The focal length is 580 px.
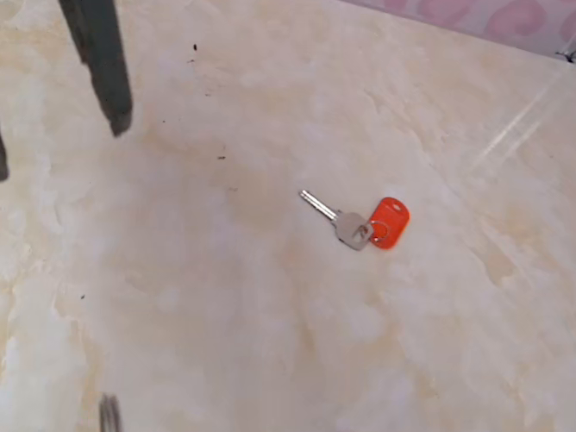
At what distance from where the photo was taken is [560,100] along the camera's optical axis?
0.633m

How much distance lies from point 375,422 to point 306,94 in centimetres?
24.5

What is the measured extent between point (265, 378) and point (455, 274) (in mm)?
170

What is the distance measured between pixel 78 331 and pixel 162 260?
0.068 meters

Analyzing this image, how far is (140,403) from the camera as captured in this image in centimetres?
29.2

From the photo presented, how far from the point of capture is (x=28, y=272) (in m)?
0.302

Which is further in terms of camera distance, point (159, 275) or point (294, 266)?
point (294, 266)

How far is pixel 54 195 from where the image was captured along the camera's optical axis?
0.336 m

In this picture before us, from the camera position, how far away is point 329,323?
1.221 feet

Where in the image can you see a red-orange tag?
[391,223]

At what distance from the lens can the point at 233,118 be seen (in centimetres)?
44.0

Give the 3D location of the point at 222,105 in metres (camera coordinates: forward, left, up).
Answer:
(0.443, 0.053, 0.079)

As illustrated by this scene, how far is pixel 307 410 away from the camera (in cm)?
33.4

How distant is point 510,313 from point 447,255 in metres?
0.050

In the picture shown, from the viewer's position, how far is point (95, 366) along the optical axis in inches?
11.45

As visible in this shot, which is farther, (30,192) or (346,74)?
(346,74)

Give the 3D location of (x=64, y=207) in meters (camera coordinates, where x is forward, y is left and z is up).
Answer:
(0.334, 0.137, 0.004)

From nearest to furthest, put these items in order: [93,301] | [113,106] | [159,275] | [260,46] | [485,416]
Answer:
[113,106] → [93,301] → [159,275] → [485,416] → [260,46]
